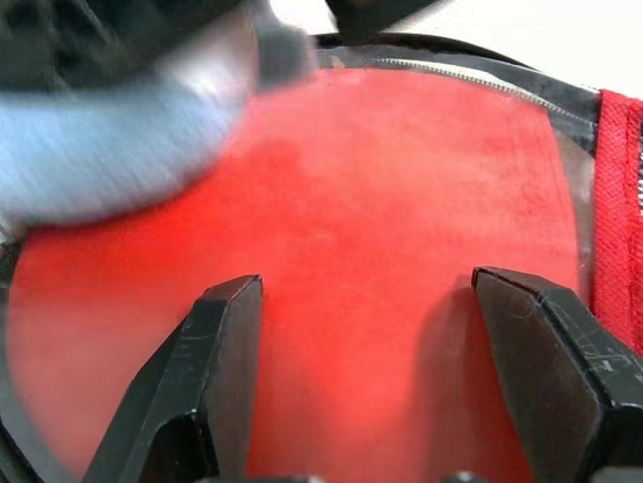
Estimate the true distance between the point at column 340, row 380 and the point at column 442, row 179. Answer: 0.067 m
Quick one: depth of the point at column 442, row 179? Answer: 0.134 m
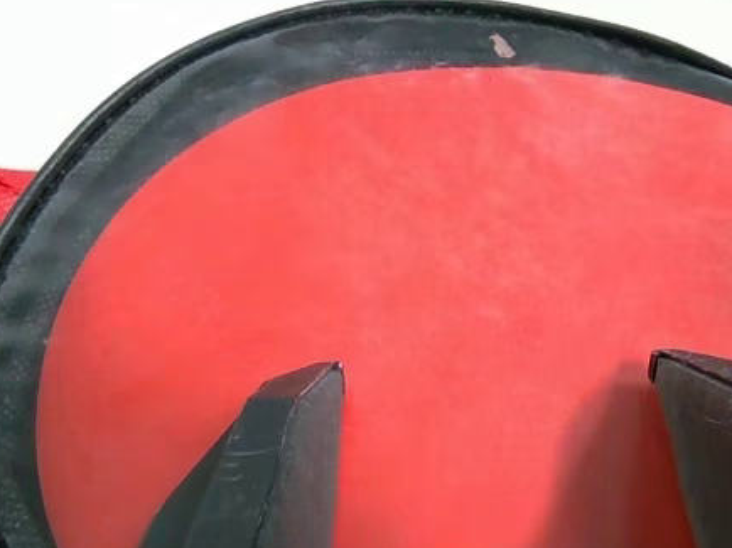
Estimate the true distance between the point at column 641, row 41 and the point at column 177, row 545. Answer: 0.152 m
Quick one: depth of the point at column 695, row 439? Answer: 0.085 m
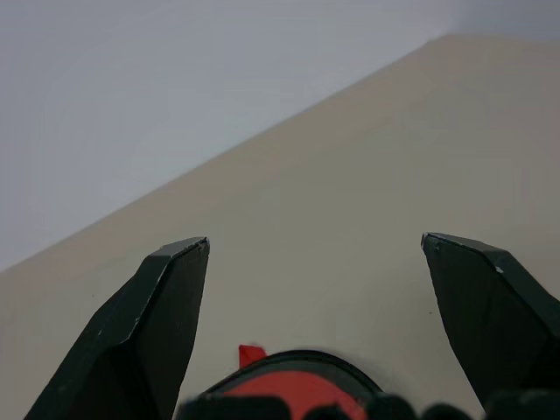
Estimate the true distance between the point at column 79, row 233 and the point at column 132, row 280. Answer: 0.626 m
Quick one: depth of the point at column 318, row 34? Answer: 0.564 m
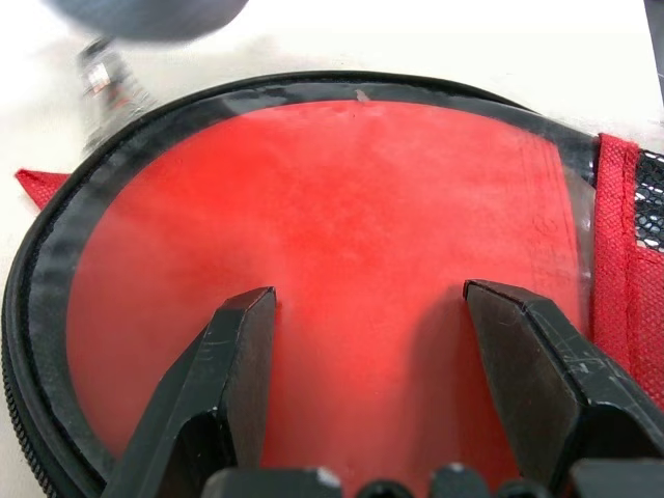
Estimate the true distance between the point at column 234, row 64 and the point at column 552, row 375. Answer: 0.162 m
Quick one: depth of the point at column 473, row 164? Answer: 0.136 m
